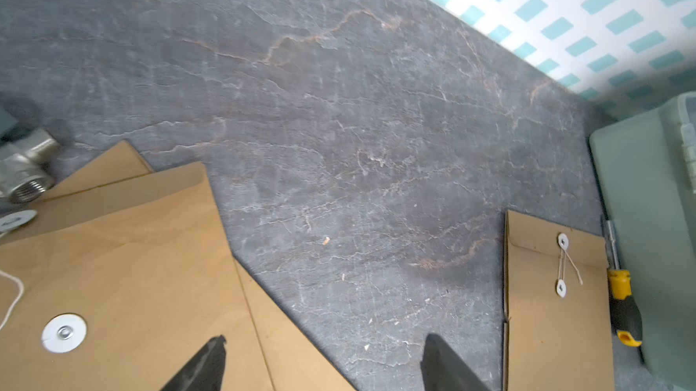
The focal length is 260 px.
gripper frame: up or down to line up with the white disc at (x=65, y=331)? down
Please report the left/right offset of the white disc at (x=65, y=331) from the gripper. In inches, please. 7.2 left
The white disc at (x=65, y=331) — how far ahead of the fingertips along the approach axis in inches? 2.6
